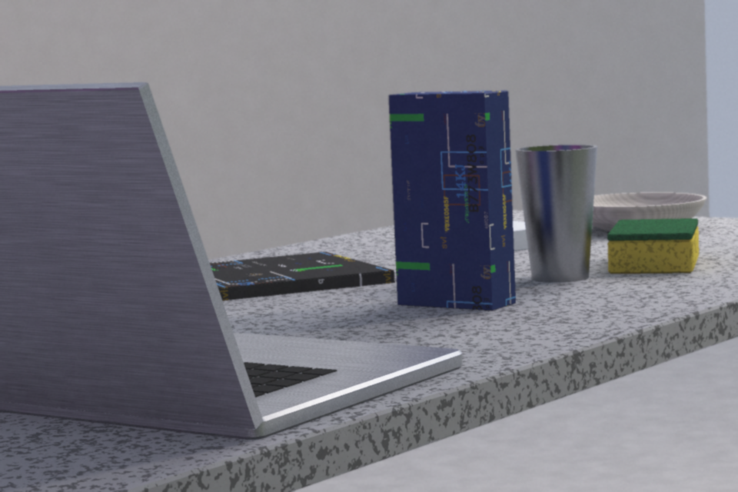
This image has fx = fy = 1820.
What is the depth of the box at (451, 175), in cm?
144.3
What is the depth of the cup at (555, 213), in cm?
155.6
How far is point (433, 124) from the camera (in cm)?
143.7
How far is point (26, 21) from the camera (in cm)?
485.3
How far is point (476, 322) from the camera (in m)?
1.379
